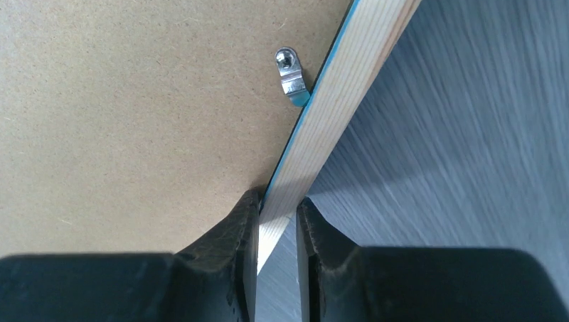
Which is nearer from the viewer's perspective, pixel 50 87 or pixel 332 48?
pixel 332 48

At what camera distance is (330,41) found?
0.107 meters

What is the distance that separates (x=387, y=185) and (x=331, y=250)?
7.6cm

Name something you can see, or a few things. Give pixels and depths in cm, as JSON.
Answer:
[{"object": "small metal clip", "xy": [291, 74], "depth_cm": 11.3}]

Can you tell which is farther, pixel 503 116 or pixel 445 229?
pixel 445 229

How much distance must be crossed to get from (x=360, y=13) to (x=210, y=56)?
0.056 m

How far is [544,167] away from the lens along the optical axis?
126 millimetres

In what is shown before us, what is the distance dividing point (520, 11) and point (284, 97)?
0.080 meters

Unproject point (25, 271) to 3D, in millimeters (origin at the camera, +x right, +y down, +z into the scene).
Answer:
(-28, 12, 32)

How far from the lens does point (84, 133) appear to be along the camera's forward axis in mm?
149

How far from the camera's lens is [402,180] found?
5.57 inches

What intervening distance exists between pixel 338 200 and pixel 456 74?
0.253 feet

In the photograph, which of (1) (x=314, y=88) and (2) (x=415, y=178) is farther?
(2) (x=415, y=178)

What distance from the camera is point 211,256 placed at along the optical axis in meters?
0.074

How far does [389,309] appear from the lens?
1.22 inches

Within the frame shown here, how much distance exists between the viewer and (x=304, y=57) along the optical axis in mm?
111

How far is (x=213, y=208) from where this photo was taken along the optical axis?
0.554 feet

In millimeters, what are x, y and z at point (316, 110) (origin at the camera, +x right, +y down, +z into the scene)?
(12, -18, 113)
